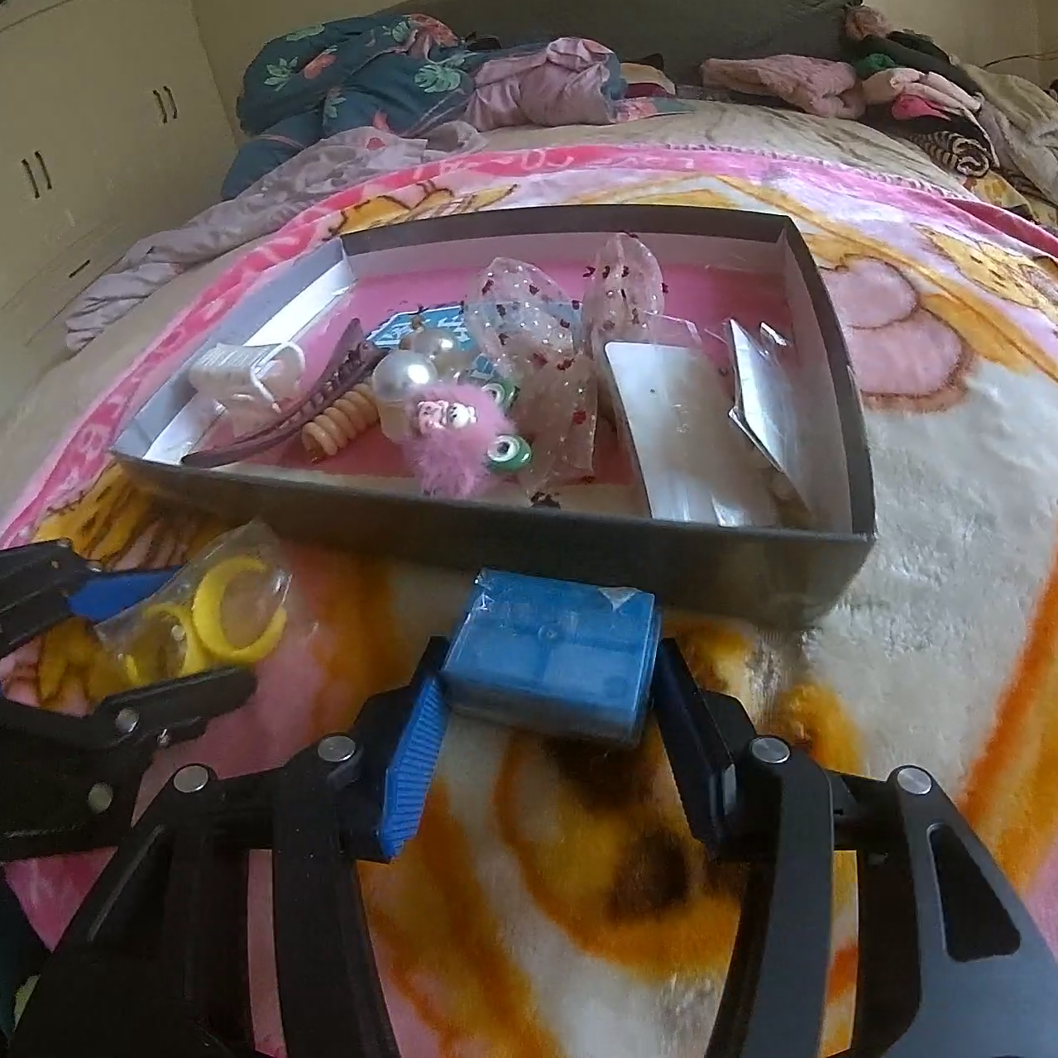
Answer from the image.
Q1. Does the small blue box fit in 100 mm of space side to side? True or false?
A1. True

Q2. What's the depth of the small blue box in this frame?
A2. Approximately 103 mm

